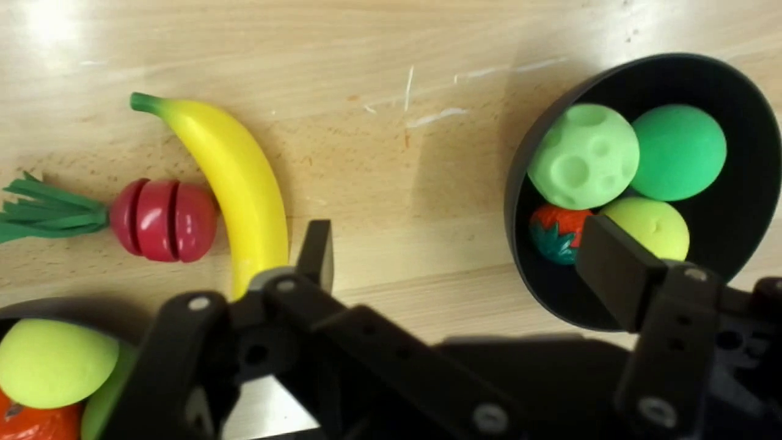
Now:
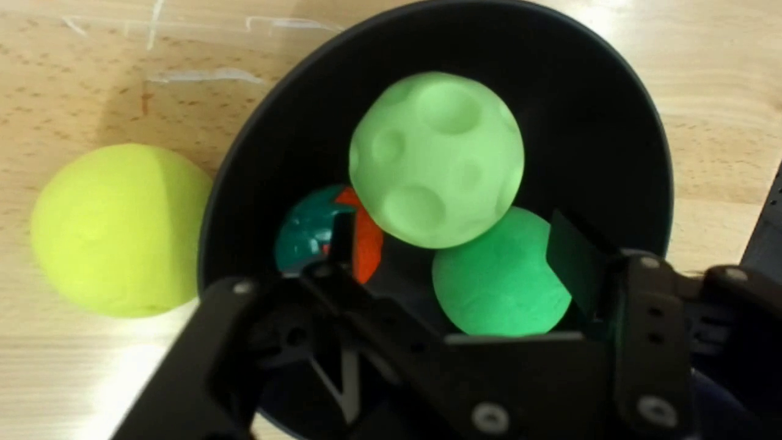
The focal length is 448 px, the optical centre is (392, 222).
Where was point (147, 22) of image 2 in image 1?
[404, 95]
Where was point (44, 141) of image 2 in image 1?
[360, 175]
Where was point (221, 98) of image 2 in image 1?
[447, 126]
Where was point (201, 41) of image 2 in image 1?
[432, 98]
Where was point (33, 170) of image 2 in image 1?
[357, 191]
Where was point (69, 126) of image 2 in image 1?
[371, 163]
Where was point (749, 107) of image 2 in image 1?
out of view
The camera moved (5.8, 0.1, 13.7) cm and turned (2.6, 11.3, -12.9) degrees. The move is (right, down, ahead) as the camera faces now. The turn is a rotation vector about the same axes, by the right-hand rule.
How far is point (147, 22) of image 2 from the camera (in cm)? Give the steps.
Match in image 1: (404, 95)
Lens distortion: small
With the camera's turn undone = (404, 95) rotated by (-2.6, -11.3, 12.9) degrees = (342, 112)
Parallax in x = 342 − 147 = 195 px
Pixels from centre = 342 − 392 = -50 px
Depth = (focal length × move right − pixels from centre × move ahead) ÷ parallax = (448 × 5.8 − (-50) × 13.7) ÷ 195 = (2598.4 − (-685)) ÷ 195 = 3283.4 ÷ 195 = 16.8 cm
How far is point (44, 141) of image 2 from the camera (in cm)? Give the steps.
Match in image 1: (360, 175)
Lens distortion: small
With the camera's turn undone = (360, 175) rotated by (-2.6, -11.3, 12.9) degrees = (279, 178)
Parallax in x = 279 − 44 = 235 px
Pixels from centre = 279 − 392 = -113 px
Depth = (focal length × move right − pixels from centre × move ahead) ÷ parallax = (448 × 5.8 − (-113) × 13.7) ÷ 235 = (2598.4 − (-1548.1)) ÷ 235 = 4146.5 ÷ 235 = 17.6 cm
